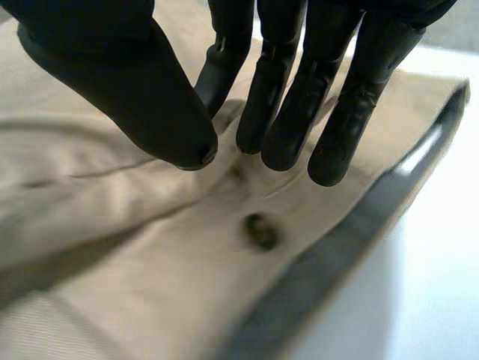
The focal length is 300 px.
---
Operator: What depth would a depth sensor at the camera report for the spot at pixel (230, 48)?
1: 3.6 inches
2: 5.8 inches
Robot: 2: 5.8 inches
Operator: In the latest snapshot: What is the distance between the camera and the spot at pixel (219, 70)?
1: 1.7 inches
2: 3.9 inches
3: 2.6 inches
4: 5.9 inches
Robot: 4: 5.9 inches
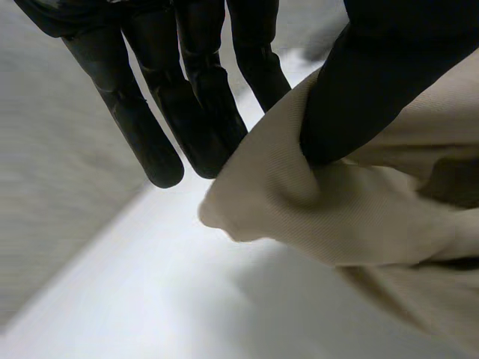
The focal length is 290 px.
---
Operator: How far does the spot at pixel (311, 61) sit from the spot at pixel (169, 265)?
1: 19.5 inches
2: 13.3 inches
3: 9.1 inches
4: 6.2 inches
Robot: 1: 19.5 inches
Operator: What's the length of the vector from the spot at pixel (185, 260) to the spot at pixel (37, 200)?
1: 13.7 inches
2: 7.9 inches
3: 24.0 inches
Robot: 1: 13.7 inches
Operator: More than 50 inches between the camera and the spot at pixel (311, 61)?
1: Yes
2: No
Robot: 2: No
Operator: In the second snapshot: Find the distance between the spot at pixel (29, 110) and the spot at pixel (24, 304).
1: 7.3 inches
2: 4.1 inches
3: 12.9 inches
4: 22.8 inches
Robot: 3: 12.9 inches
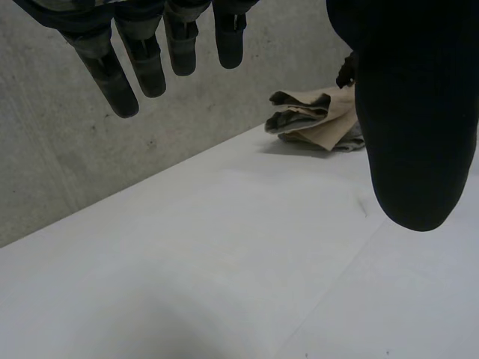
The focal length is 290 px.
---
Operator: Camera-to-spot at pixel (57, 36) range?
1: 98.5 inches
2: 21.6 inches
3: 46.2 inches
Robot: 2: 21.6 inches
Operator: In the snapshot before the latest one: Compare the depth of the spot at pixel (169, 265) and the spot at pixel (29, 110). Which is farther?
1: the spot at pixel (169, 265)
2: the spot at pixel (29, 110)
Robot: 2: the spot at pixel (29, 110)
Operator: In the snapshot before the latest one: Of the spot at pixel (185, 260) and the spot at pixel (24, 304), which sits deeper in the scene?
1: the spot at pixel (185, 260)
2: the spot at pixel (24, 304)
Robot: 2: the spot at pixel (24, 304)
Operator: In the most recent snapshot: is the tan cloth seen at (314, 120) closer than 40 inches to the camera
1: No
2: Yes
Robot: 2: Yes
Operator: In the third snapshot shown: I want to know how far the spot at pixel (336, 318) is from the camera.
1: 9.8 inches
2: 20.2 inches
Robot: 1: 9.8 inches
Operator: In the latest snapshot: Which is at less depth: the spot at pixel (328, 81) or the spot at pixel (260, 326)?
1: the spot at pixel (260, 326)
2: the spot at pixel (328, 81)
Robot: 1: the spot at pixel (260, 326)
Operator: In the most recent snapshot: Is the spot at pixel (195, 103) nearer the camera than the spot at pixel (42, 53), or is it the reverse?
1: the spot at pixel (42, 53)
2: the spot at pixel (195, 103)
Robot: 1: the spot at pixel (42, 53)
